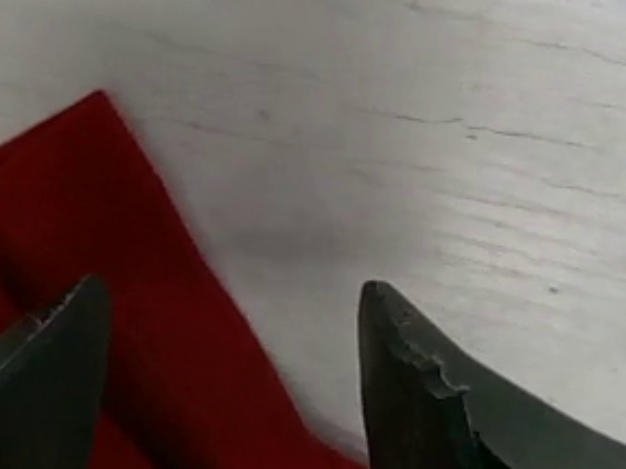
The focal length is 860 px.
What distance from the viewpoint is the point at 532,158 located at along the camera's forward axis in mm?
165

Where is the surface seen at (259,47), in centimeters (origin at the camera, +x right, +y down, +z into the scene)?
(-1.0, -3.4, 15.6)

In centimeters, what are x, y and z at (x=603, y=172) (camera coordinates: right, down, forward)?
(5.5, -1.2, 16.6)

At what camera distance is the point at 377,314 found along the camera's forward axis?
13.3 cm

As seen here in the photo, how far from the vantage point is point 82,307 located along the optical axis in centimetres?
13.1

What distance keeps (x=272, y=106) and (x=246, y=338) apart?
0.164ft

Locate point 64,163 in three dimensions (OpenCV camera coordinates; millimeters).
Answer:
(-48, -14, 164)

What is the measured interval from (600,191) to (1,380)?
118mm

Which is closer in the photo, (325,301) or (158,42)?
(158,42)

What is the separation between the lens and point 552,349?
0.596 feet

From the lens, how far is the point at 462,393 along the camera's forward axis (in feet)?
0.320

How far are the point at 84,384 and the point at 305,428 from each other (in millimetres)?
69

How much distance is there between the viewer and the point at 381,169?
166 millimetres

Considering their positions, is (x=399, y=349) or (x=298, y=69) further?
(x=298, y=69)

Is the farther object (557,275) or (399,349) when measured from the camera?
(557,275)

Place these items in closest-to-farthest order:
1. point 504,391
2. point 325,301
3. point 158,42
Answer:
point 504,391, point 158,42, point 325,301

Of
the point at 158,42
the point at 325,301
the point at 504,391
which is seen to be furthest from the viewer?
the point at 325,301

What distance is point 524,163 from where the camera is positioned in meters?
0.165

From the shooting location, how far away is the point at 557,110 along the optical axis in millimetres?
161

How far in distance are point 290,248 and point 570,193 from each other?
5.5cm

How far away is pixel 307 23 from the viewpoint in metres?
0.154

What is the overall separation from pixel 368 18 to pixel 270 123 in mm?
27

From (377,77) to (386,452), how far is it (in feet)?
0.229
